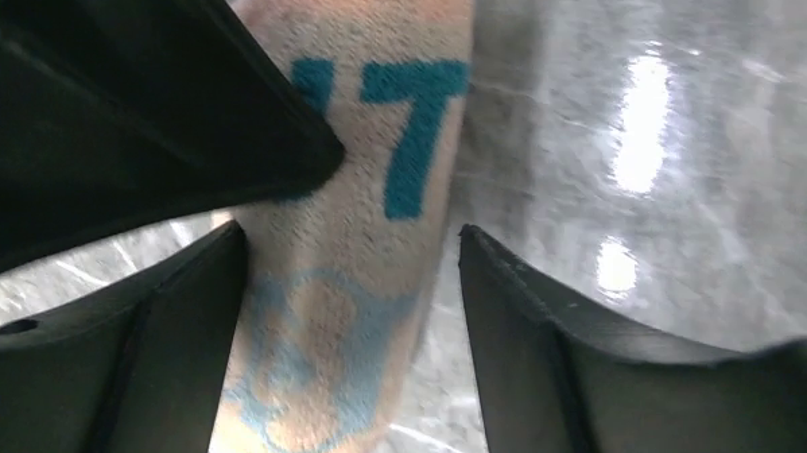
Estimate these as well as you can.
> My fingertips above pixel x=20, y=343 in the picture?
yes
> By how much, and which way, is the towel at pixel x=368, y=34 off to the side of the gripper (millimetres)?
5 mm right
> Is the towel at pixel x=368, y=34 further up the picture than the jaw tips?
yes
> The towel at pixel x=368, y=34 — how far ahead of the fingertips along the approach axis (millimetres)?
12 mm
